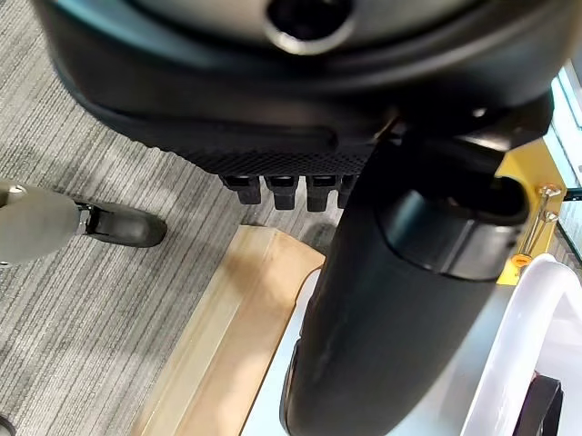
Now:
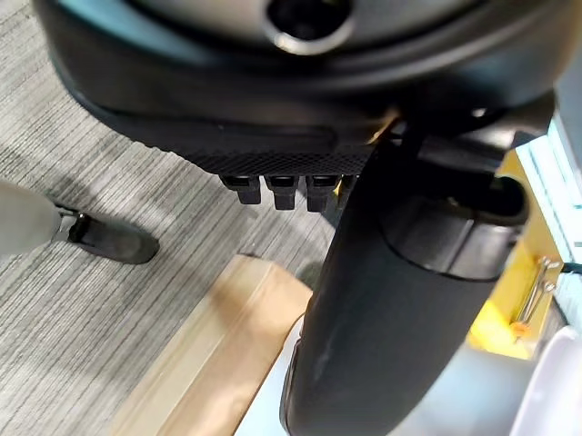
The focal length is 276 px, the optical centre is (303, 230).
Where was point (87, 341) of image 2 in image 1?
[120, 321]
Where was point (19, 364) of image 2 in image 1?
[64, 349]
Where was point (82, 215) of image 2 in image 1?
[91, 207]
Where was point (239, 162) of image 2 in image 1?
on the gripper
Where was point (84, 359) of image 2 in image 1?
[120, 337]
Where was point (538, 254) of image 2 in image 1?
[539, 185]
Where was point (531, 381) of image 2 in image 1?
[514, 302]
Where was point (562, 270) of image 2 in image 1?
[565, 197]
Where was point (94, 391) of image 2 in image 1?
[134, 363]
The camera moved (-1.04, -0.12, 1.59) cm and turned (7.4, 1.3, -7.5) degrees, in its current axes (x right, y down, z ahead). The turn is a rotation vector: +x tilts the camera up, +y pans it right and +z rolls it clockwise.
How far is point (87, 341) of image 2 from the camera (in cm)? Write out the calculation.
Match in image 1: (120, 321)
Lens distortion: small
Corrected for the turn = (120, 321) rotated by (-7.4, -1.3, 7.5) degrees = (88, 337)
Parallax in y = 337 - 341 = -4 px, too small to triangulate
Depth by eye ≈ 45.2 cm
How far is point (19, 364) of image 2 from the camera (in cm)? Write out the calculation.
Match in image 1: (64, 349)
Lens distortion: small
Corrected for the turn = (64, 349) rotated by (-7.4, -1.3, 7.5) degrees = (21, 361)
Parallax in y = 361 - 364 = -3 px, too small to triangulate
Depth by eye ≈ 41.5 cm
